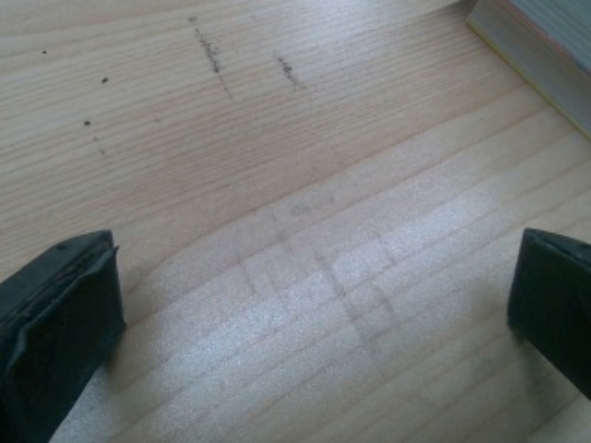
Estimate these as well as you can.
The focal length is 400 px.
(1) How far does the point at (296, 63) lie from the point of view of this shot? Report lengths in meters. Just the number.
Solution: 0.134
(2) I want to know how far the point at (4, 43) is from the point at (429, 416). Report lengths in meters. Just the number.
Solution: 0.175
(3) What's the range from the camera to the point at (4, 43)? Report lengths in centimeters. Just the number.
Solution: 13.4
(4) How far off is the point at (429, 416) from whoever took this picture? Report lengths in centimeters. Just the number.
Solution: 9.0
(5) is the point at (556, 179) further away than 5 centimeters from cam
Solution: yes
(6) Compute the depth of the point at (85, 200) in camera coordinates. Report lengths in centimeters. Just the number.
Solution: 10.9
